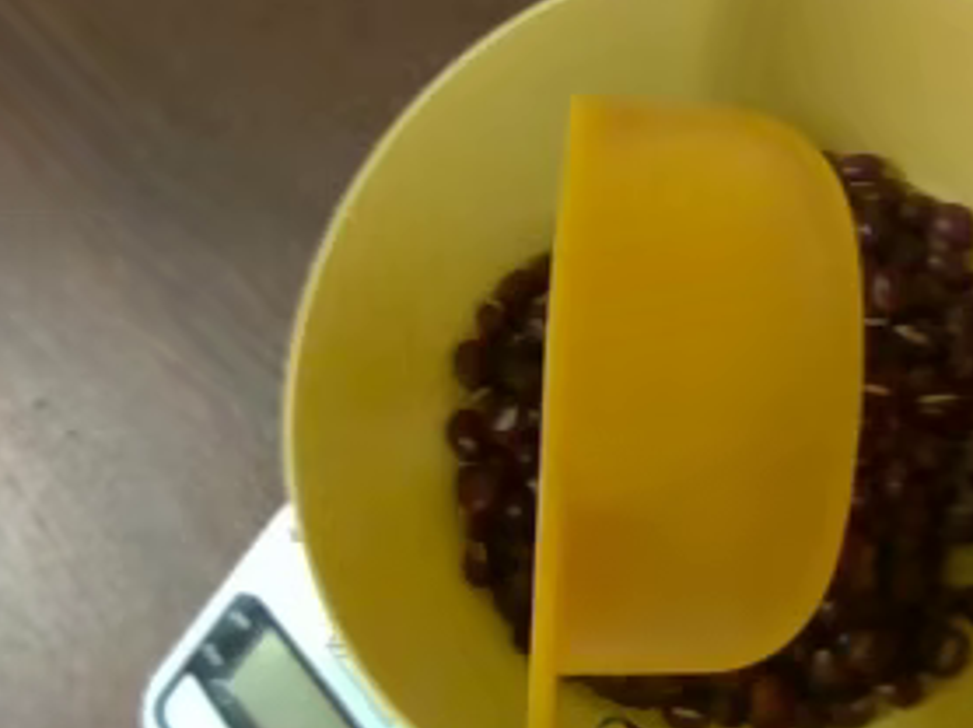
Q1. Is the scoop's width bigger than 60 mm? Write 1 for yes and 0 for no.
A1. 0

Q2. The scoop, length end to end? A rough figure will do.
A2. about 55 mm

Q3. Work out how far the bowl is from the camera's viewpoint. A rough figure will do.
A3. about 161 mm

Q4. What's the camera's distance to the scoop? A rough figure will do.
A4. about 106 mm

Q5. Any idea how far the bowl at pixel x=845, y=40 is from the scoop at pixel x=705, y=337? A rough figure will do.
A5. about 76 mm

